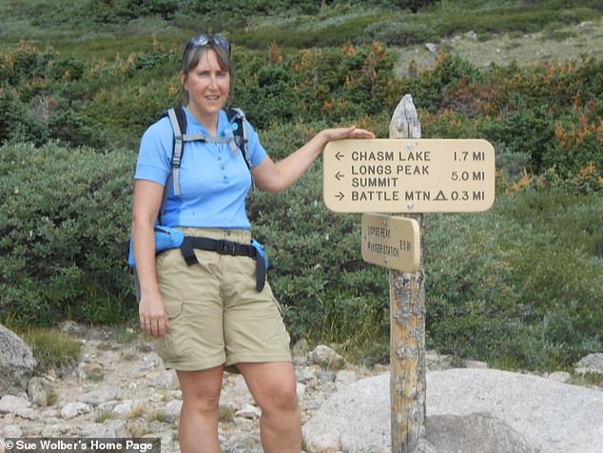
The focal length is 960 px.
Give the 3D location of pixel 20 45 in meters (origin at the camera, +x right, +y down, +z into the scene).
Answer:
(-5.96, -3.84, 20.30)

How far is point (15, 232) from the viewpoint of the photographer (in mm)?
6594

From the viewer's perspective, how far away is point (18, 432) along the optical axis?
4.80 metres

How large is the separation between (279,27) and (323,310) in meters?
22.9

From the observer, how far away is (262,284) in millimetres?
3637

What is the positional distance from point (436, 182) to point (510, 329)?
2671 millimetres

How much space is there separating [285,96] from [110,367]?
8.51m

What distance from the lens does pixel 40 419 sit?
5121mm

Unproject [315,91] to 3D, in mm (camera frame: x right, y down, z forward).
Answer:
(206, -2013, 14320)

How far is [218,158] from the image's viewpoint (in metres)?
3.60

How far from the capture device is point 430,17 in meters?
26.6

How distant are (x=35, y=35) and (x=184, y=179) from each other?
2825 cm

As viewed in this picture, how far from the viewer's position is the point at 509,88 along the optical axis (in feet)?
45.3

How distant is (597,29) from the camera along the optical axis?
74.2ft

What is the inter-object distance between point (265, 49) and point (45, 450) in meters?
18.9

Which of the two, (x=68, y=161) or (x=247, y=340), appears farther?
(x=68, y=161)

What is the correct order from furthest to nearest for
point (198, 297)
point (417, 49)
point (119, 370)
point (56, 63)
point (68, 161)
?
1. point (417, 49)
2. point (56, 63)
3. point (68, 161)
4. point (119, 370)
5. point (198, 297)

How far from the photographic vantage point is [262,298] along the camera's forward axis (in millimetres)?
3662

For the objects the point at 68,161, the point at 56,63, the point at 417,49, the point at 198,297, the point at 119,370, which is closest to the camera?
the point at 198,297

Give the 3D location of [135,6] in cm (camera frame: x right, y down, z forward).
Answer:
(-587, -779, 3388)

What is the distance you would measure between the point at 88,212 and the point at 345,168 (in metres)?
3.20

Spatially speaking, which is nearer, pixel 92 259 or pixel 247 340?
pixel 247 340

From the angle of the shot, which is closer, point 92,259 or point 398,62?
point 92,259
